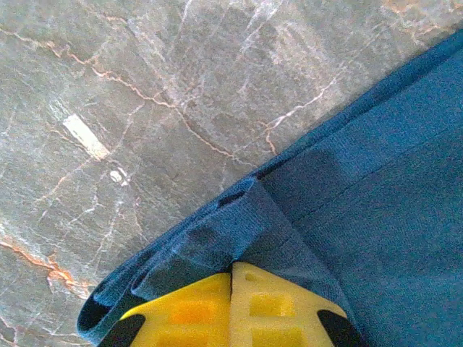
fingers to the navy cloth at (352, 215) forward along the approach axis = 0.9 cm
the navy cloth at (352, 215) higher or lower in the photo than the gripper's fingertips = higher
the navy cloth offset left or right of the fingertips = 3.9 cm right
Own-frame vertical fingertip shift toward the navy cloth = up
